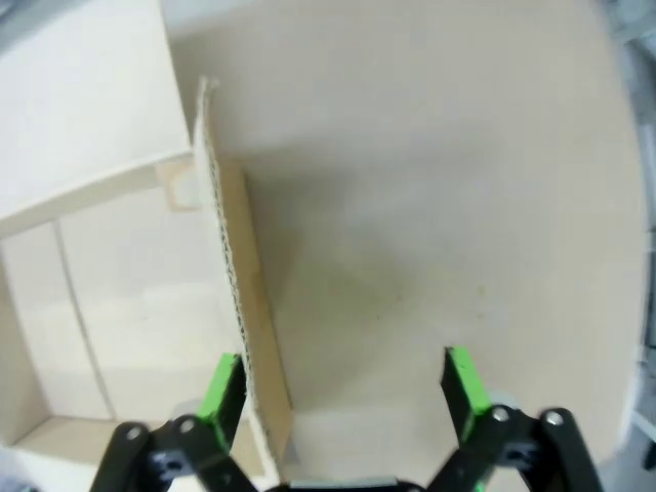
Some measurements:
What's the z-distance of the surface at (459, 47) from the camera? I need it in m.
0.295
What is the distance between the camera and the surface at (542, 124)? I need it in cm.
30.0
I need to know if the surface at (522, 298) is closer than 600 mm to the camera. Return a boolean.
true
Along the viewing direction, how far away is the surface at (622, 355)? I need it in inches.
12.8
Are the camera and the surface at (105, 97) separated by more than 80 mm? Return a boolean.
true
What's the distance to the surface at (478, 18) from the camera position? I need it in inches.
11.4
